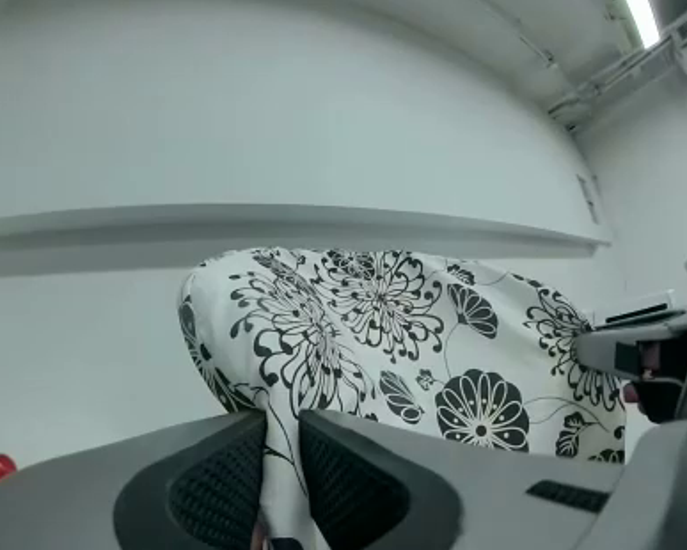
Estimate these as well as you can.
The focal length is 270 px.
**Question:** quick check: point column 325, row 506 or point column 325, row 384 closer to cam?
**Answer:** Point column 325, row 506

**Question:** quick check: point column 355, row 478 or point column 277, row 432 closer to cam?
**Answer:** Point column 355, row 478

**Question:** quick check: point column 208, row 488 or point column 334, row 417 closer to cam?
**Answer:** Point column 208, row 488

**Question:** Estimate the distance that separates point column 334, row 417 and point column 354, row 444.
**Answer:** 2.1 cm

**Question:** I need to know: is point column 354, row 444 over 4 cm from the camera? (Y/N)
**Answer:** Y

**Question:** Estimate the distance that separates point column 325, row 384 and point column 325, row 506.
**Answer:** 5.1 cm

